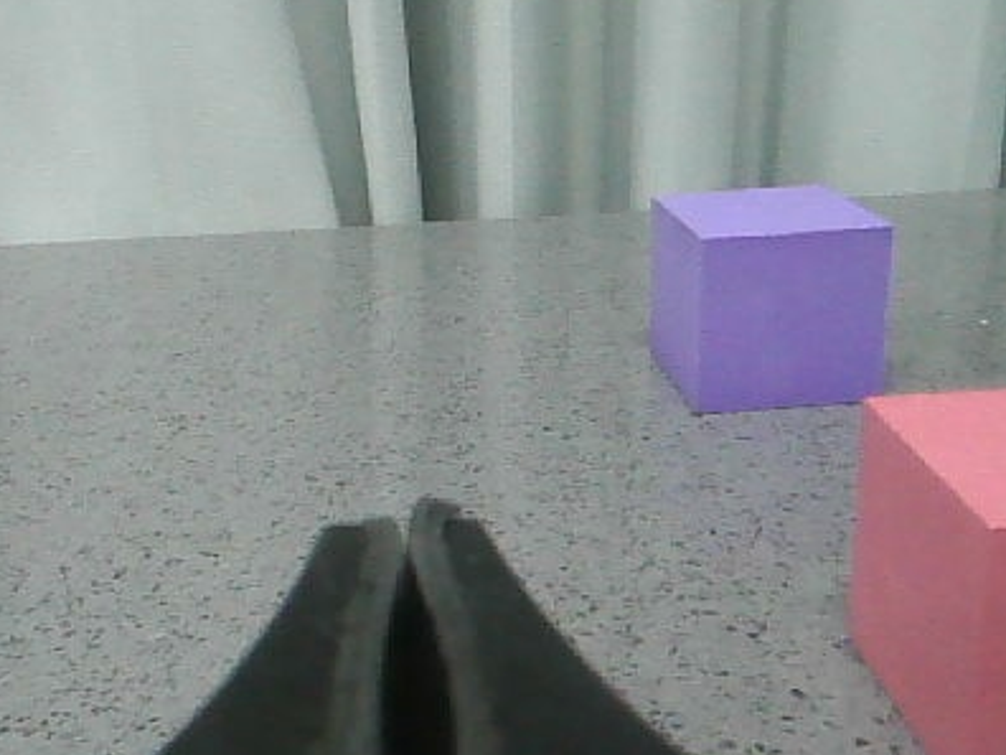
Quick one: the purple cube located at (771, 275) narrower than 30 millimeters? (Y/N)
N.
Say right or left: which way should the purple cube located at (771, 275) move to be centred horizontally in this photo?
Left.
